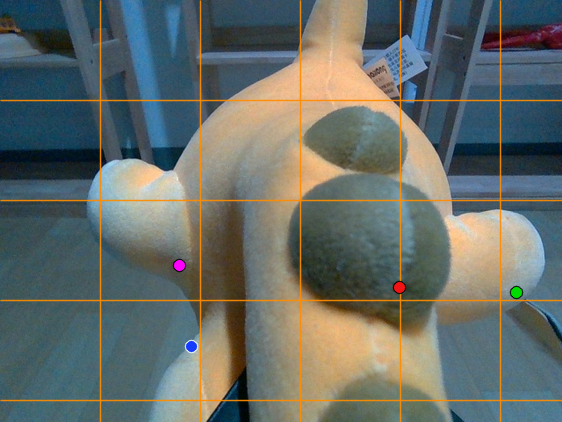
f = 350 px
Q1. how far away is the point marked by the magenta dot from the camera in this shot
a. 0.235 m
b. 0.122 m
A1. b. 0.122 m

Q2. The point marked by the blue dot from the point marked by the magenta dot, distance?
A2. 0.028 m.

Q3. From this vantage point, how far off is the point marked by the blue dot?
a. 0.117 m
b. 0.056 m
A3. a. 0.117 m

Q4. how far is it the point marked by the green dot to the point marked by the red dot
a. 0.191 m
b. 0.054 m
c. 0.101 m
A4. c. 0.101 m

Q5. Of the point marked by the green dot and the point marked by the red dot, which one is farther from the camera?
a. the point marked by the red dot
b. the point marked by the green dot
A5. b. the point marked by the green dot

